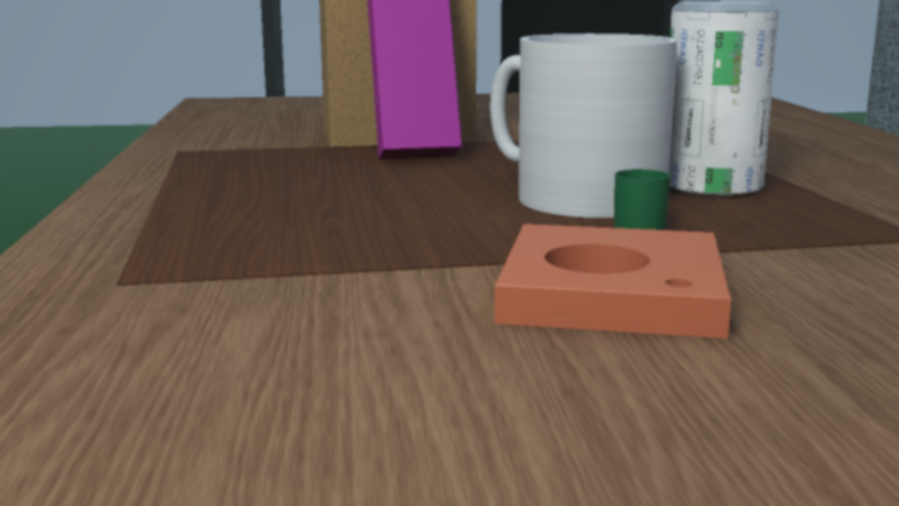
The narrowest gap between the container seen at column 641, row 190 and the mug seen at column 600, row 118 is 0.013 m.
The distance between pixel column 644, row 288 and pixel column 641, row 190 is 0.149 m.
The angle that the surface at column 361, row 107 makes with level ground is 90°.
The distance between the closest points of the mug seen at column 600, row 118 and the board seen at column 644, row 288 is 0.089 m.
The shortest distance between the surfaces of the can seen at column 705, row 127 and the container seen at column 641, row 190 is 0.075 m.
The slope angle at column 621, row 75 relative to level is 90°.
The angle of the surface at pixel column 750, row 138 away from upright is 0°.
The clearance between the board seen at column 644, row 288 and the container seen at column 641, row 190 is 0.051 m.
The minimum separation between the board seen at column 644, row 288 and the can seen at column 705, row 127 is 0.149 m.
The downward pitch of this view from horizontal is 16°.
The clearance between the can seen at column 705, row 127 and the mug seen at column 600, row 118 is 0.009 m.
